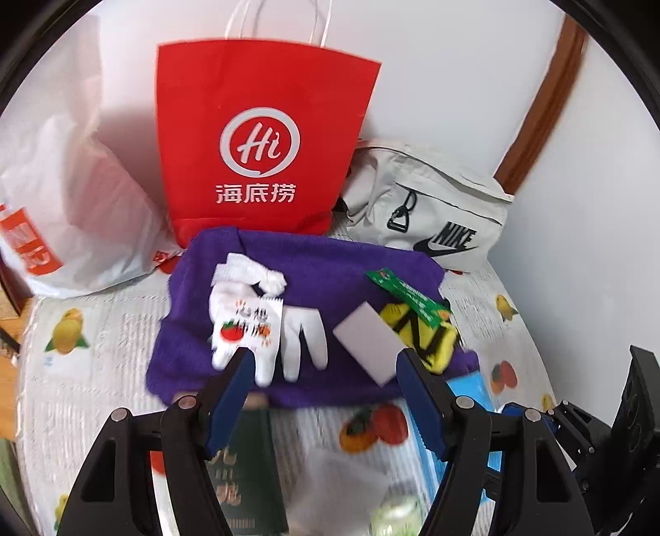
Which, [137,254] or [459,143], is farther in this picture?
[459,143]

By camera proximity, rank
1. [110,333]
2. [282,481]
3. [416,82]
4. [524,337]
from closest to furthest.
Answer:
[282,481]
[110,333]
[416,82]
[524,337]

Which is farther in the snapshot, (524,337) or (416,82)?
(524,337)

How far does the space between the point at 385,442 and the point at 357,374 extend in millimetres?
85

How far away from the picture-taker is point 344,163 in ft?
0.923

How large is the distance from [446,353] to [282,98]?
0.329 meters

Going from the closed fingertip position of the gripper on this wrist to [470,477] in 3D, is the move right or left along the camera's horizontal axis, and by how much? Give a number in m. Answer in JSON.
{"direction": "right", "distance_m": 0.036}

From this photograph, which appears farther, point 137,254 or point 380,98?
point 380,98

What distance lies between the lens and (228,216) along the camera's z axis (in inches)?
11.69

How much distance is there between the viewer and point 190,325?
0.222 metres

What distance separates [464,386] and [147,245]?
1.340 ft

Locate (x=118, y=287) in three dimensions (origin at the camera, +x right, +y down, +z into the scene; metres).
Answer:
(-0.271, 0.001, 0.249)

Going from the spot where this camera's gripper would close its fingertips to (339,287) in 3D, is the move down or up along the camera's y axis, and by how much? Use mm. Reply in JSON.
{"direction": "up", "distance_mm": 33}

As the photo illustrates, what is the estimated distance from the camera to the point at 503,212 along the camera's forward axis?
39.8 cm

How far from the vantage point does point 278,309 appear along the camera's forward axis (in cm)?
25.0

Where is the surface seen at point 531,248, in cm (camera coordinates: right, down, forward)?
(53.4, -9.9, 49.3)

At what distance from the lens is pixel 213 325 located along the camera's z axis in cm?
24.4

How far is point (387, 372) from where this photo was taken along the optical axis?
0.248 meters

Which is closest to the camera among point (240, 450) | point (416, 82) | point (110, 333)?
point (240, 450)

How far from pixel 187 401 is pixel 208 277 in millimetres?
227

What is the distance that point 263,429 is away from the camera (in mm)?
165

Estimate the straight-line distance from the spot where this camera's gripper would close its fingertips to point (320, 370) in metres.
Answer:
0.143

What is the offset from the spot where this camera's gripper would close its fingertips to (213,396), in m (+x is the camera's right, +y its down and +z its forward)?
(-0.039, 0.003, -0.055)

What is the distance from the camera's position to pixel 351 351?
26.1cm

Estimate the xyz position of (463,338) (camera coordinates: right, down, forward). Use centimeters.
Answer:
(21.5, 8.1, 34.8)

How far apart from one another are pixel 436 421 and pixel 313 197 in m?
0.294

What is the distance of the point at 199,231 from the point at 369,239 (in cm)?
24.4
